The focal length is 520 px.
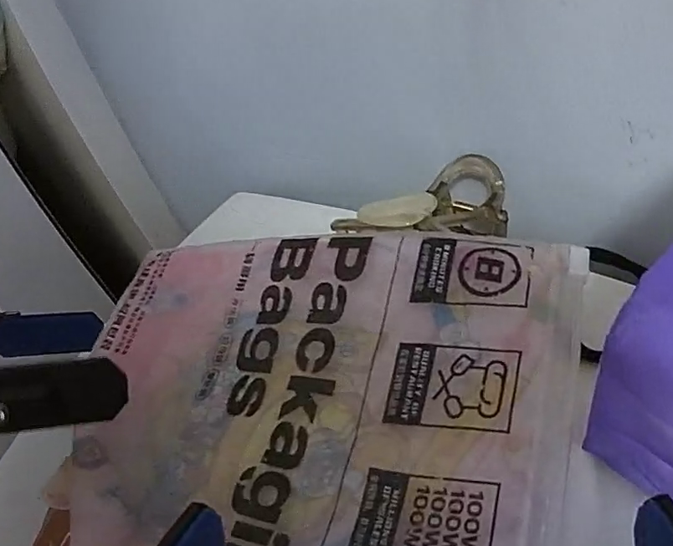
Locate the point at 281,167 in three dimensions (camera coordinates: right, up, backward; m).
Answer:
(-0.031, 0.059, -0.283)

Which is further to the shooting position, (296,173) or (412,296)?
(296,173)

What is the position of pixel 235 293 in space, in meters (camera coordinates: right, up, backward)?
(-0.038, -0.007, -0.194)

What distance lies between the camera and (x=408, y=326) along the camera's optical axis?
0.153 meters

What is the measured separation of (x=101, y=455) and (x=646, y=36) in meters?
0.223

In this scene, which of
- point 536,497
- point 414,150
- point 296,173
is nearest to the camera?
point 536,497

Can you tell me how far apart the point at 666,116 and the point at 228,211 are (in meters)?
0.238

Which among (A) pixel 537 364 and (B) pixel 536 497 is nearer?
(B) pixel 536 497

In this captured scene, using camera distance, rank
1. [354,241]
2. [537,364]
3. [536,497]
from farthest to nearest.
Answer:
[354,241]
[537,364]
[536,497]

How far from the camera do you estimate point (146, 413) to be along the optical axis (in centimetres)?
17.1

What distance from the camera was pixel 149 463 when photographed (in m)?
0.155

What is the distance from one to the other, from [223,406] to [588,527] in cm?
11.8

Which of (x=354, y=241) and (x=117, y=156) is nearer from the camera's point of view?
(x=354, y=241)

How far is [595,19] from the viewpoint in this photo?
0.129m

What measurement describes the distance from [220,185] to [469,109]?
0.639 feet

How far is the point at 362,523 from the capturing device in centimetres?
11.8

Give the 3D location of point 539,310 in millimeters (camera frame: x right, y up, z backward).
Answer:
(58, -10, -139)

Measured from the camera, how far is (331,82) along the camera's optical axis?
217mm

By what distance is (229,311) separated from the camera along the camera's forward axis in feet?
0.623

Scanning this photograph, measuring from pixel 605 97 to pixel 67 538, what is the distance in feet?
0.827

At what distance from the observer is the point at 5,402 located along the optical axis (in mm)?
108

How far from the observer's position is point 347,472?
0.129m

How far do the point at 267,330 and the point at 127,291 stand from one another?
0.090m
